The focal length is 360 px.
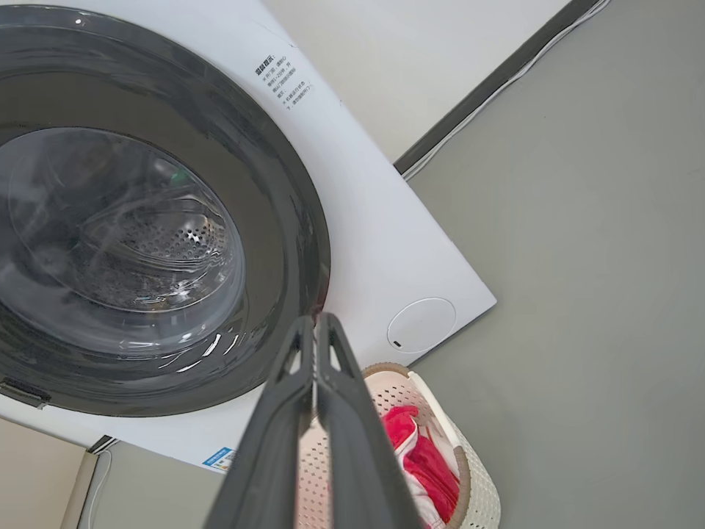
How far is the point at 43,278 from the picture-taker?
394 millimetres

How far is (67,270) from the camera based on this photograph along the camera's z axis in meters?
0.41

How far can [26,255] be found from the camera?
371mm

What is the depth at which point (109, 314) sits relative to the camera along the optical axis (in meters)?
0.45

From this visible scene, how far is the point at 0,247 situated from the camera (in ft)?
1.14
